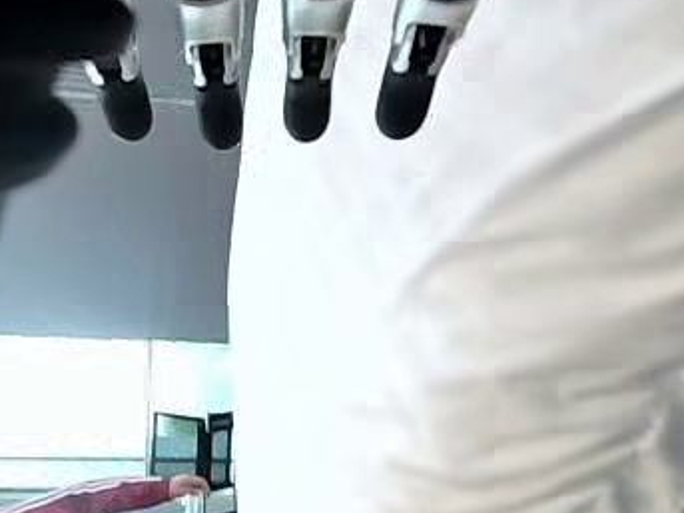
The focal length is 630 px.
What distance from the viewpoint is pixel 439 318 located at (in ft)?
1.085

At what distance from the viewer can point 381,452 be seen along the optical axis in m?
0.384

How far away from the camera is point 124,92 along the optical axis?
0.153 m

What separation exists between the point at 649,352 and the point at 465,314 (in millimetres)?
74

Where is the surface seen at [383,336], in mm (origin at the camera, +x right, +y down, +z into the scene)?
(23, 45, 366)

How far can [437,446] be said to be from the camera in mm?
359

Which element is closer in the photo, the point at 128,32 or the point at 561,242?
the point at 128,32

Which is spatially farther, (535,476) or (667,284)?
(535,476)

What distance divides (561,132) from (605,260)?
54 mm

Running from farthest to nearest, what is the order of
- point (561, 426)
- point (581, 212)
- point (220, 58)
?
point (561, 426)
point (581, 212)
point (220, 58)

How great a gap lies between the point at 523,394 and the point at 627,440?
0.175 ft

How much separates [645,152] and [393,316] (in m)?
0.149

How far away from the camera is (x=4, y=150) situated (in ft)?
0.187

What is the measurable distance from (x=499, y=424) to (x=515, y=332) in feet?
0.184

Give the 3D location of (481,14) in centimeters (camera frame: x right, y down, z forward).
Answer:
(6.0, -10.6, 29.0)

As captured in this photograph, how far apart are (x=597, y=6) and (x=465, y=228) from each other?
10.1 cm

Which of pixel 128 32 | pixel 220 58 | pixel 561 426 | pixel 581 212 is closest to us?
pixel 128 32

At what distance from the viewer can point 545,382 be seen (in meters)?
0.319

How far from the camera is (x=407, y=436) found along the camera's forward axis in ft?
1.204

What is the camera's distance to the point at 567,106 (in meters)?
0.262

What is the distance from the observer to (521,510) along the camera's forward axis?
1.191ft

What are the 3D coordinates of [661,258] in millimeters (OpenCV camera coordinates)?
(119, 0, 271)
